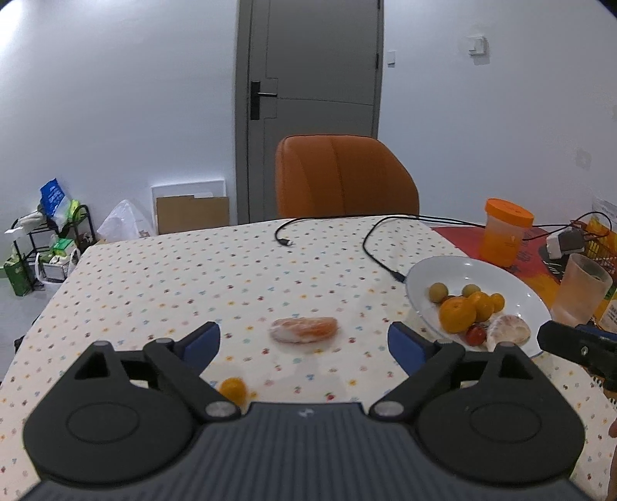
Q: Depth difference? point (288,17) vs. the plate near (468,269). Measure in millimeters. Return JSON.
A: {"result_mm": 850}
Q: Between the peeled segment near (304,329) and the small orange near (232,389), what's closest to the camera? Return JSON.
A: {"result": "small orange"}
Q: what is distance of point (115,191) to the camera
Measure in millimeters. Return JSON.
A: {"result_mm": 1449}
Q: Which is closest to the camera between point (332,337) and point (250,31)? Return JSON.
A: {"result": "point (332,337)"}
